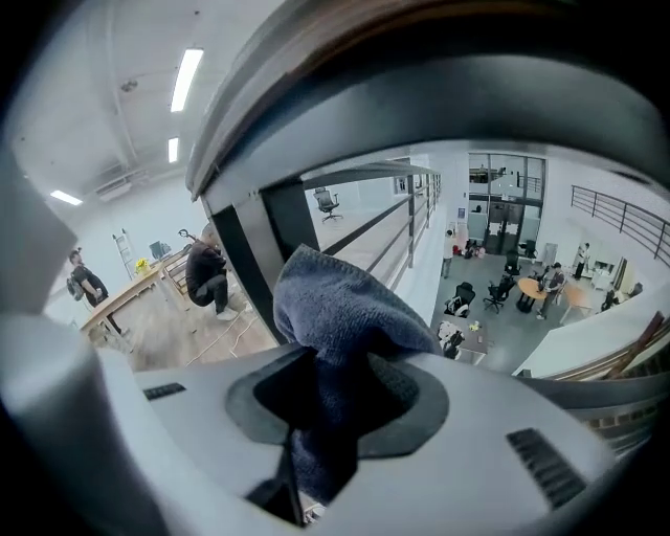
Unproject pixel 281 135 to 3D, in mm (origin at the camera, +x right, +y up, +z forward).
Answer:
(-34, 80, 80)

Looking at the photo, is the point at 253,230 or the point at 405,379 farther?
the point at 253,230

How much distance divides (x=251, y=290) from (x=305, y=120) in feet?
0.887

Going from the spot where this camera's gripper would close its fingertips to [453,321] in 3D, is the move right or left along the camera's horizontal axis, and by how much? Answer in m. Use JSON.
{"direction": "right", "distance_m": 2.578}

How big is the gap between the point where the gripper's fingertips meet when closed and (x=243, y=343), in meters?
1.572

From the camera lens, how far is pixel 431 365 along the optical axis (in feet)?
0.199

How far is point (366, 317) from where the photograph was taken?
0.276 ft

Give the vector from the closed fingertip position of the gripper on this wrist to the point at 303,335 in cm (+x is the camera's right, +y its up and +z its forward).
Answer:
(-1.3, 0.9, -1.5)

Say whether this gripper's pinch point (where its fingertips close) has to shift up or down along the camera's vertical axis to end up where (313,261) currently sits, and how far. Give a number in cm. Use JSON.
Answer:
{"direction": "up", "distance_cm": 5.5}

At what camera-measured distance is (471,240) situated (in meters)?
5.362

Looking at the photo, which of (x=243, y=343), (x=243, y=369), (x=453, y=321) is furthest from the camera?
(x=453, y=321)

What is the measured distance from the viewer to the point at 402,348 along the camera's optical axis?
0.083 metres

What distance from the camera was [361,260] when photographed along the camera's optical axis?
2.145 metres

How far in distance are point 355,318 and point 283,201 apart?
0.347 ft

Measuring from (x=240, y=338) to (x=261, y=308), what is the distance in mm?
1433

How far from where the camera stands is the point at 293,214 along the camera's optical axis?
0.132m

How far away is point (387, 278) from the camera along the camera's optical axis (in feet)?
3.236

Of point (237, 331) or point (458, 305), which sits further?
point (458, 305)

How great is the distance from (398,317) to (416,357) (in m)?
0.024

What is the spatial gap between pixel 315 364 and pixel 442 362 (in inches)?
2.83

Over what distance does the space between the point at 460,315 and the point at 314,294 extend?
437.8 cm

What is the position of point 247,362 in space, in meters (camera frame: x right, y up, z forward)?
(-0.043, -0.049, 0.065)

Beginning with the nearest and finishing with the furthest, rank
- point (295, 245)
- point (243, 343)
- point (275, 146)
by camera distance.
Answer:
point (275, 146)
point (295, 245)
point (243, 343)

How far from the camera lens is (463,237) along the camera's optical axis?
5.351 meters

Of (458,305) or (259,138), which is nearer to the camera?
(259,138)

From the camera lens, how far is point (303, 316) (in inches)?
3.74

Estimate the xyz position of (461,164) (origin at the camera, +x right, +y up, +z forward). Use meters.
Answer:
(4.654, 3.660, 4.372)
